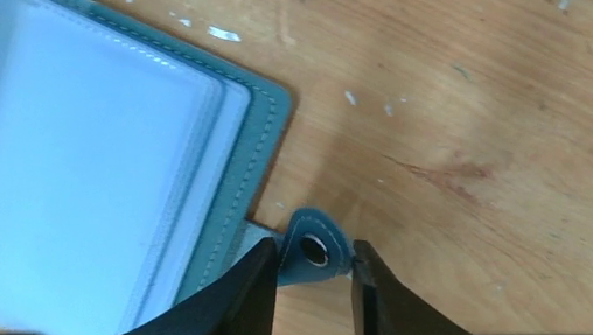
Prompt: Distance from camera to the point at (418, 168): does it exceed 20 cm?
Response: no

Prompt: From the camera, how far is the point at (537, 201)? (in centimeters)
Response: 13.8 cm

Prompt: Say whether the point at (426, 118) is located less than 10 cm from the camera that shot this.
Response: no

